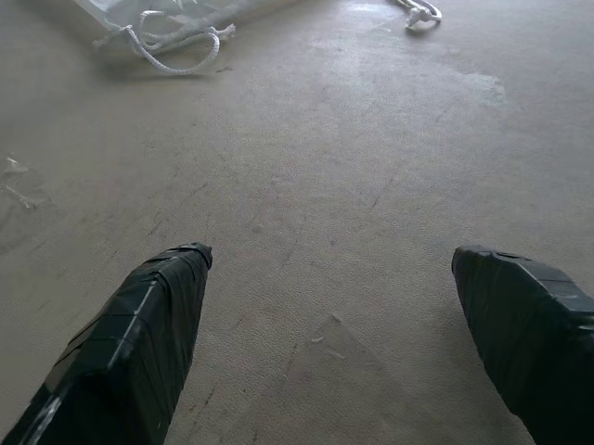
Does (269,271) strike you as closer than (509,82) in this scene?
Yes

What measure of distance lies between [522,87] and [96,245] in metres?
0.20

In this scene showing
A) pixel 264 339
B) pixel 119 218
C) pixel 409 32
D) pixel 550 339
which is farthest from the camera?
pixel 409 32

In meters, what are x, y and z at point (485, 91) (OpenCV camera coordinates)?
(0.094, -0.064, 0.175)

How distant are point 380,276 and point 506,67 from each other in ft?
0.49

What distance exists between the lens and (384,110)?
6.73 inches

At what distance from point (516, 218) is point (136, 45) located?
0.22 metres

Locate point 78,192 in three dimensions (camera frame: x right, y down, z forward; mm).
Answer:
(-88, -12, 150)

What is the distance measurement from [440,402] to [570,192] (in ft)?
0.31

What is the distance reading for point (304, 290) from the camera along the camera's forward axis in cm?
11.1

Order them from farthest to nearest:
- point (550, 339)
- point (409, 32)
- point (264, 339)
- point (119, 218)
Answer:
point (409, 32) > point (119, 218) > point (264, 339) > point (550, 339)

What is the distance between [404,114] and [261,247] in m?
0.10

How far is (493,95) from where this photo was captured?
0.17 m

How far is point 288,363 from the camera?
0.10 m

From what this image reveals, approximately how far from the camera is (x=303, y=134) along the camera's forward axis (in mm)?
163

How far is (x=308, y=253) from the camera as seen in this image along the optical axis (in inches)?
4.74

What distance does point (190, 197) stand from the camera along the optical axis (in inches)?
5.62

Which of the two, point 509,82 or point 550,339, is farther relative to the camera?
point 509,82

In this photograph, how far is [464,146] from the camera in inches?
5.90

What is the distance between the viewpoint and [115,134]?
0.573 ft

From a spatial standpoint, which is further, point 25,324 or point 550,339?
point 25,324

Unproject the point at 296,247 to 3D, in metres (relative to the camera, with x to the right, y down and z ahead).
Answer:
(0.002, 0.008, 0.123)

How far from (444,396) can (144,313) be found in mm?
72
